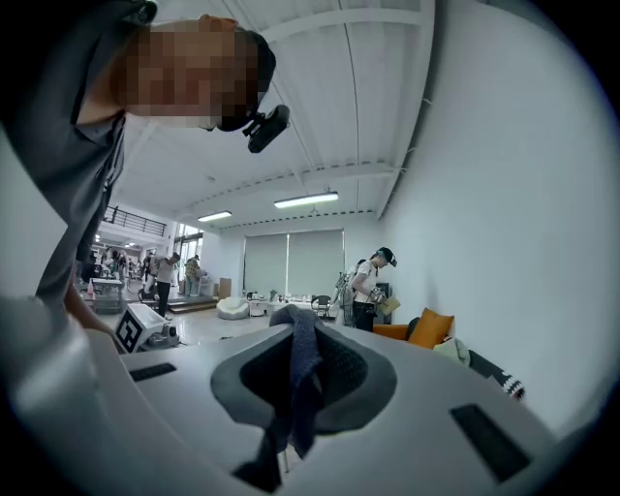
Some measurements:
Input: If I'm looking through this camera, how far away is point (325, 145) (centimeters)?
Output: 170.0
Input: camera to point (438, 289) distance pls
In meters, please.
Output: 1.177
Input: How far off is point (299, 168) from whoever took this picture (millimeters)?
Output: 2115
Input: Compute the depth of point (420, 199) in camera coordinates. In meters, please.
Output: 1.486
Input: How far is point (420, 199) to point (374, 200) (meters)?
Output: 1.690
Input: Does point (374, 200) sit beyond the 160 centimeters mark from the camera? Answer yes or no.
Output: yes
